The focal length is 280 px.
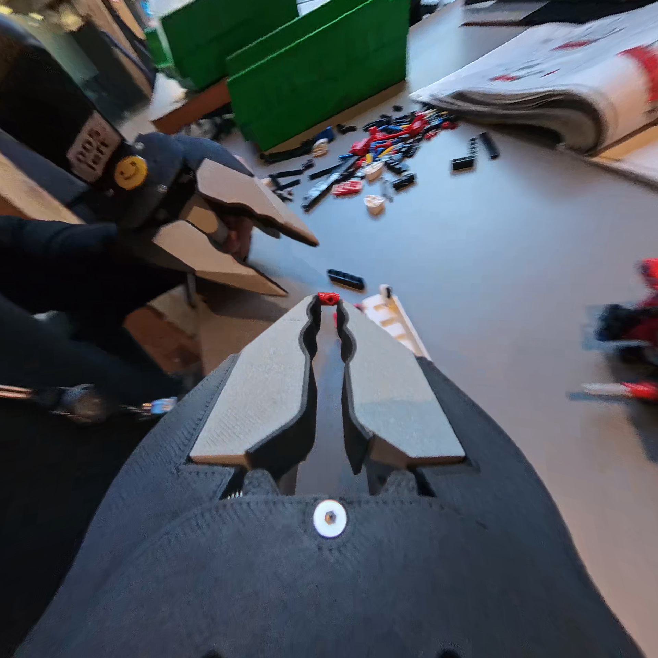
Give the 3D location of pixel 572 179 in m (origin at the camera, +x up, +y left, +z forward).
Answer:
(0.121, -0.197, 0.222)

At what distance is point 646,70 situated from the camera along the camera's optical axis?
0.646ft

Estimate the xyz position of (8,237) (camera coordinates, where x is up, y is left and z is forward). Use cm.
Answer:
(10.1, 35.3, 30.4)

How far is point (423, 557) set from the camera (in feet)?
0.148

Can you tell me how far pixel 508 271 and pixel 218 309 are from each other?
25.6 cm

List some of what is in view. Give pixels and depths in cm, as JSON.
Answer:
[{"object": "small red pin", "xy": [328, 298], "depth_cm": 14.5}]

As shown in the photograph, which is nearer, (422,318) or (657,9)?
(422,318)

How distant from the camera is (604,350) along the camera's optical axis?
0.495 ft

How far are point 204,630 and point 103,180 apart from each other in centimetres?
26.4

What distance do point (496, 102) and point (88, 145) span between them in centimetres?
35.3

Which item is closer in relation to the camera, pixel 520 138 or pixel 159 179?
pixel 159 179

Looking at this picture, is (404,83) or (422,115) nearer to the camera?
(422,115)

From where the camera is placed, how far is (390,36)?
39.8 centimetres

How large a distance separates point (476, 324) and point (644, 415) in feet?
0.281

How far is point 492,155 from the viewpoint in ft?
0.876

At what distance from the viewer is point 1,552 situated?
0.456ft

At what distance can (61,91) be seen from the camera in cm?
14.7

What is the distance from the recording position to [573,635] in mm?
38
